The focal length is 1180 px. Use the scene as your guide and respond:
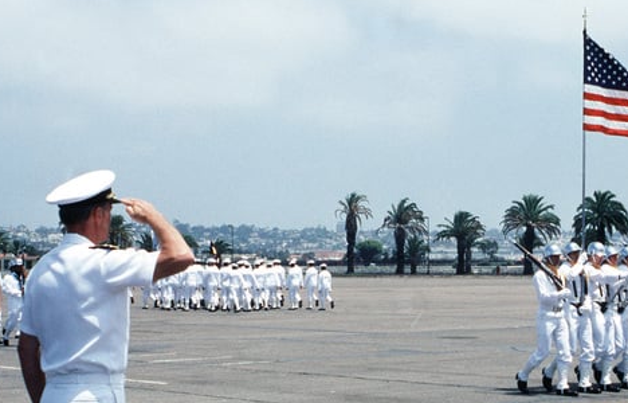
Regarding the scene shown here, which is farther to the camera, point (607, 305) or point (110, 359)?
point (607, 305)

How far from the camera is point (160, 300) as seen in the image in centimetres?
4755

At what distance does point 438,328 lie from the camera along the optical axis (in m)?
29.7

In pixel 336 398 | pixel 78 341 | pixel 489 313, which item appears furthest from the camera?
pixel 489 313

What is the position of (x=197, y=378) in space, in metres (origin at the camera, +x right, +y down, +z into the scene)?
(-1.72, 2.63, 17.63)

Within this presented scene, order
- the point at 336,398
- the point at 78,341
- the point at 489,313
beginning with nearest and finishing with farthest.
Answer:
the point at 78,341
the point at 336,398
the point at 489,313

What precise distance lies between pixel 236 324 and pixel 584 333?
18.6 meters

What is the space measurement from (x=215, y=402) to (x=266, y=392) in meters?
1.18

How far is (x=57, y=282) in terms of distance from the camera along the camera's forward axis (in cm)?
511

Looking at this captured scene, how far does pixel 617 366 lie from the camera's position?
54.7 feet

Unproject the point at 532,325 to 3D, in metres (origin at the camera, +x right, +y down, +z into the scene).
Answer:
(5.70, 3.25, 30.47)

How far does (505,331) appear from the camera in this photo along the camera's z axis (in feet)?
93.0

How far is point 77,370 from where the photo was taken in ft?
16.5

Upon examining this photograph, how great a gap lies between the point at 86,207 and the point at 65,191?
0.13 metres

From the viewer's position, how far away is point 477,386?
16.1 m

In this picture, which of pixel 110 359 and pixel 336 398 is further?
pixel 336 398

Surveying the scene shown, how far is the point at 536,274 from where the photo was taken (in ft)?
50.5

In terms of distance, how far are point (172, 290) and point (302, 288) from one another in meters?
5.41

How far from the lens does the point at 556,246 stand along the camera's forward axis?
15621 mm

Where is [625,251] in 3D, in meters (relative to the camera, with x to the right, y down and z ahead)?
(4.52, 0.73, 16.83)

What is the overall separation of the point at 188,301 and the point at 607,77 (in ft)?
96.8

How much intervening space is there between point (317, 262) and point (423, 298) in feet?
22.9
